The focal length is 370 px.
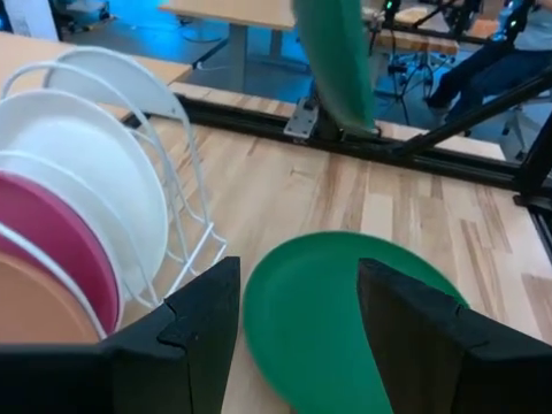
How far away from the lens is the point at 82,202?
324mm

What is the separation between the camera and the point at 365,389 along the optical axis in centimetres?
36.0

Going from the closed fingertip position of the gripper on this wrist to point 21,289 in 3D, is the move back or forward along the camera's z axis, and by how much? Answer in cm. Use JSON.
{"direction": "forward", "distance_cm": 16.0}

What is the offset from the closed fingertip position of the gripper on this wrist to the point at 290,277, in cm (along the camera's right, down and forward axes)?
(1.1, 6.7, 34.9)

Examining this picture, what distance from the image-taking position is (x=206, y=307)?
7.2cm

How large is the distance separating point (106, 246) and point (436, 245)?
17.75 inches

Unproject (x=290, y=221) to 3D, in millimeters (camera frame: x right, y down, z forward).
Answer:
(21, 22, 563)

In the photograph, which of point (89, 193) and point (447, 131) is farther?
point (447, 131)

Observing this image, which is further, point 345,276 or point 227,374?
point 345,276

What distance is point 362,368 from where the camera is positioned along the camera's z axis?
37.8 cm

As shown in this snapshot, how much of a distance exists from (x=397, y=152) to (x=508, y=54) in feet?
7.848

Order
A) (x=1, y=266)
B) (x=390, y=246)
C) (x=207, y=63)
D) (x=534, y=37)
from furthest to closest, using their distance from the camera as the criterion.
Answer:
(x=207, y=63) > (x=534, y=37) > (x=390, y=246) > (x=1, y=266)

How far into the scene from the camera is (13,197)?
0.958 ft

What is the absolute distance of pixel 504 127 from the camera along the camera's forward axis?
2.849 metres

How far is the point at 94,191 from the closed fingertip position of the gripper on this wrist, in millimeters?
282

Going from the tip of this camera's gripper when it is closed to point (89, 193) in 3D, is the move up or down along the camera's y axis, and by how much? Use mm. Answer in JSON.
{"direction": "up", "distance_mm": 32}

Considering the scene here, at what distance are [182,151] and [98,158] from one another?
0.342m

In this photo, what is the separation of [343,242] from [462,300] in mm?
158

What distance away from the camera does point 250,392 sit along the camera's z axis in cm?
35.8

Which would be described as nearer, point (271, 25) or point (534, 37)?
point (271, 25)

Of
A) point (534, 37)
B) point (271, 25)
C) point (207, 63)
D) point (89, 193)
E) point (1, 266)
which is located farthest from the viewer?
point (207, 63)

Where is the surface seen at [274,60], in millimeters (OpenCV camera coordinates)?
(-18, -1320, 3362)

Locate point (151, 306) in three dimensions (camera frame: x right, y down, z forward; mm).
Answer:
(-137, 109, 402)

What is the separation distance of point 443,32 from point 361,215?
183.5 cm

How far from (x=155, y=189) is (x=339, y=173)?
0.402 m

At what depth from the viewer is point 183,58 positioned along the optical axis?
335.3cm

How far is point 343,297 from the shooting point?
1.469 feet
